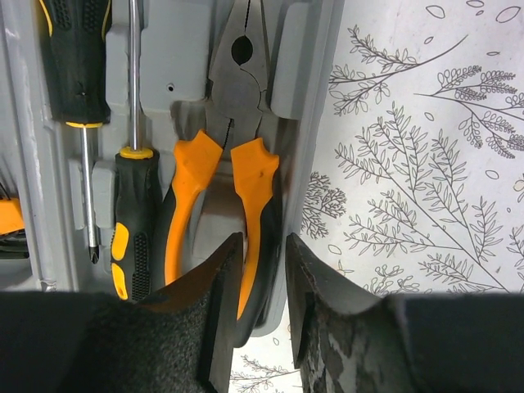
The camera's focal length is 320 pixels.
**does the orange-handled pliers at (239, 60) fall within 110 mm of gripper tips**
yes

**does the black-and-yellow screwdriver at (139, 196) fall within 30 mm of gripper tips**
no

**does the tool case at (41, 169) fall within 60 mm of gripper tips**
no

